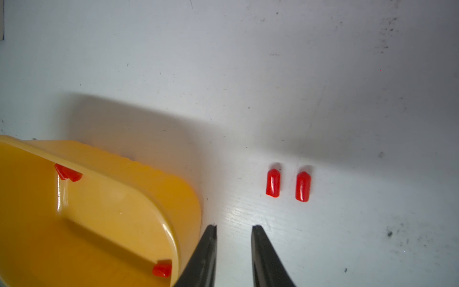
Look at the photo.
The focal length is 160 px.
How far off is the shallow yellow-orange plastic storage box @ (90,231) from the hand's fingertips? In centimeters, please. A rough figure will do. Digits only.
24
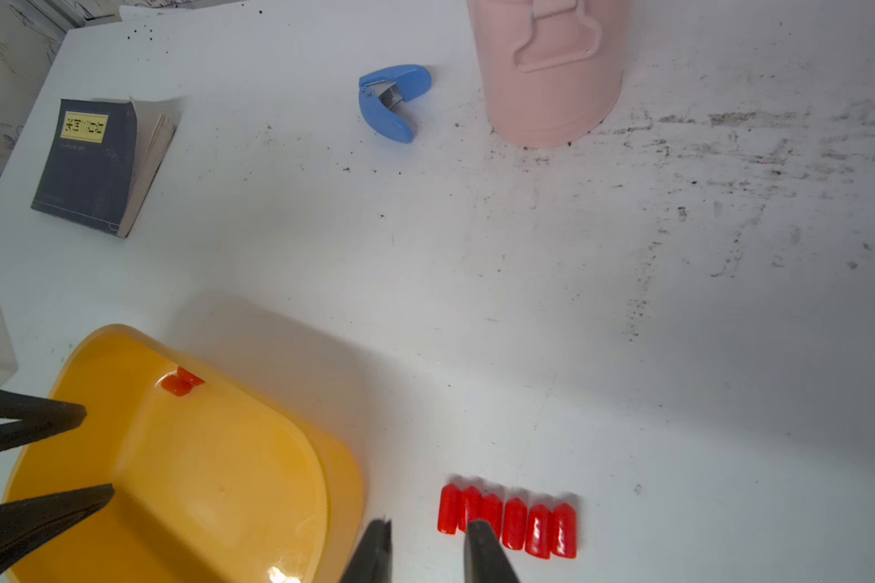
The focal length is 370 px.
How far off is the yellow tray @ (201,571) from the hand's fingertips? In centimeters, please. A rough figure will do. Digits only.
25
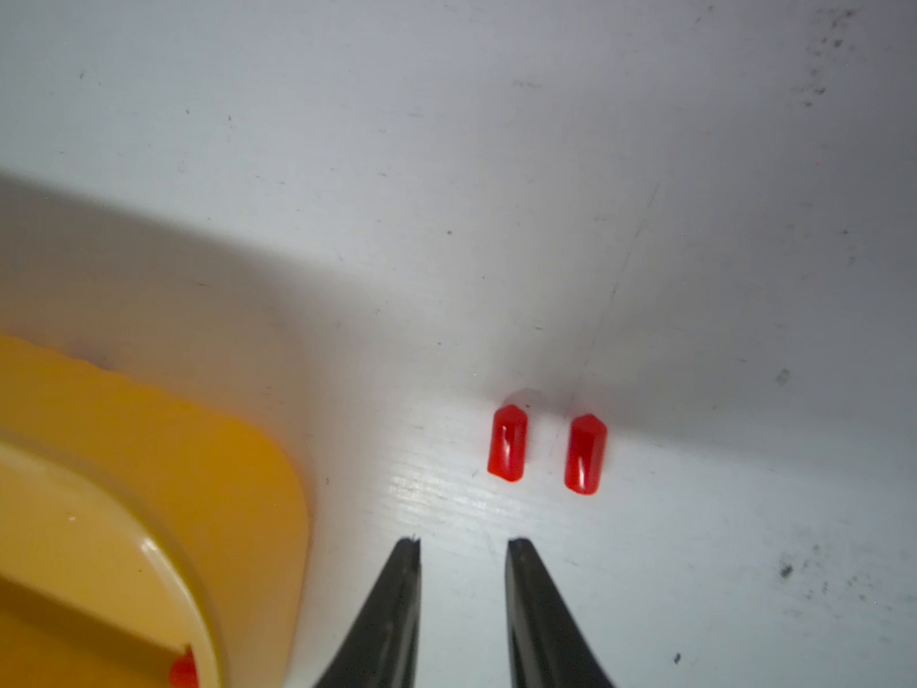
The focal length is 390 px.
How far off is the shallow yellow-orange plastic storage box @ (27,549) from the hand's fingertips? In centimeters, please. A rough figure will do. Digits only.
22
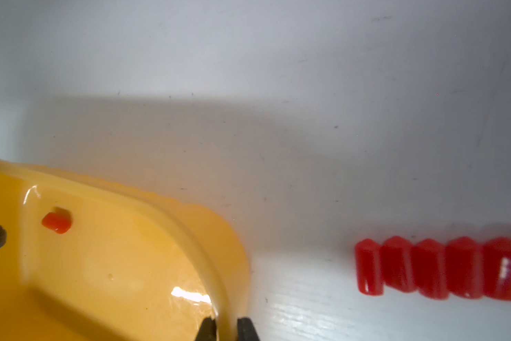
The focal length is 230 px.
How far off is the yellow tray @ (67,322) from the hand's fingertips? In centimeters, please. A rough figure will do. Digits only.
17
